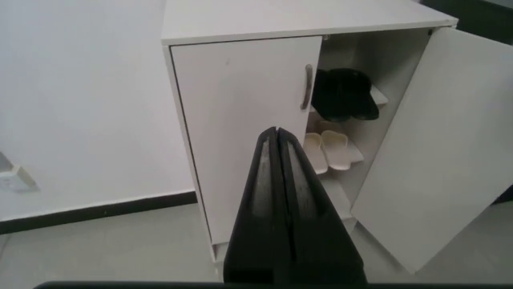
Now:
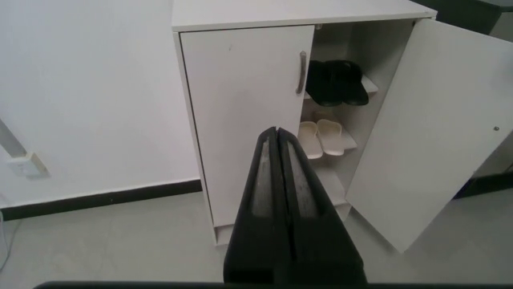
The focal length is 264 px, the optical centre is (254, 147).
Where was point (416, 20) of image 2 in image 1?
[433, 29]
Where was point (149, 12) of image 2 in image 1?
[141, 18]
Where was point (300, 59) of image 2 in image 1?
[306, 72]
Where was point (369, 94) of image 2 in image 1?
[379, 106]
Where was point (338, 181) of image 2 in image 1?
[344, 194]
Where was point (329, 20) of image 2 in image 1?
[338, 30]
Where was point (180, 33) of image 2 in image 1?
[171, 46]
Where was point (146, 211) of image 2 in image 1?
[141, 224]
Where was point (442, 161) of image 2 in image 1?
[460, 182]
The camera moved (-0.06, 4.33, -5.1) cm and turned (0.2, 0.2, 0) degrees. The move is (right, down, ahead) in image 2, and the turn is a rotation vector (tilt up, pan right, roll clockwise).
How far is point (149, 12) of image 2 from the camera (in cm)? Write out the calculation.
In image 1: (141, 18)
Lens distortion: small
Without the rotation = (141, 18) rotated by (-0.2, -0.2, 0) degrees = (140, 19)
Disparity in x = 140 − 149 = -9 px, too small to triangulate
Estimated depth ≈ 66.2 cm
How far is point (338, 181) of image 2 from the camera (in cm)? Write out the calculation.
In image 1: (344, 194)
Lens distortion: small
Without the rotation = (344, 194) rotated by (-0.2, -0.2, 0) degrees = (343, 195)
Disparity in y = 195 − 181 = 14 px
Pixels from centre = 195 − 147 = 48 px
Depth = (focal length × move down − pixels from centre × move ahead) ÷ disparity = (264 × 4.33 − 48 × (-5.1)) ÷ 14 = (1143.12 − (-244.8)) ÷ 14 = 1387.92 ÷ 14 = 99.1 cm
